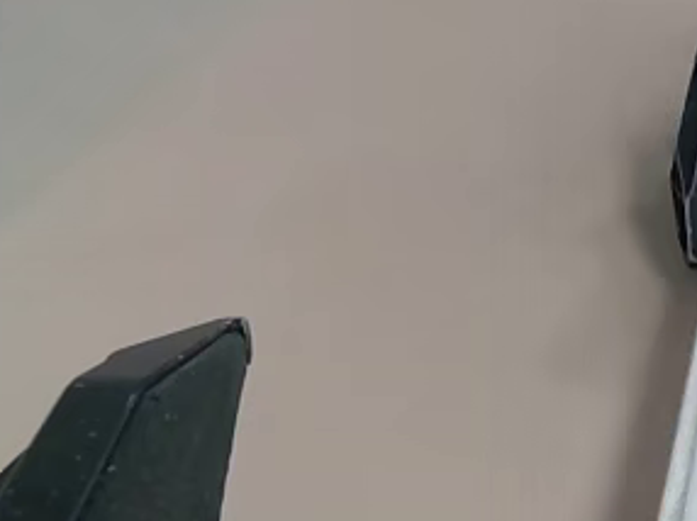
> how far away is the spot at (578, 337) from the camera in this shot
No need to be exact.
Maybe 27 cm.
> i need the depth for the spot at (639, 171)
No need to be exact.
The camera is 34 cm from the spot at (639, 171).
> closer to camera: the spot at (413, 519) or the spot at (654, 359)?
The nearer one is the spot at (413, 519).
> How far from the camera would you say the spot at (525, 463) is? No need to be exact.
Around 23 cm.
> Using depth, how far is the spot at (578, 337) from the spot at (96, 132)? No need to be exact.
Approximately 23 cm.
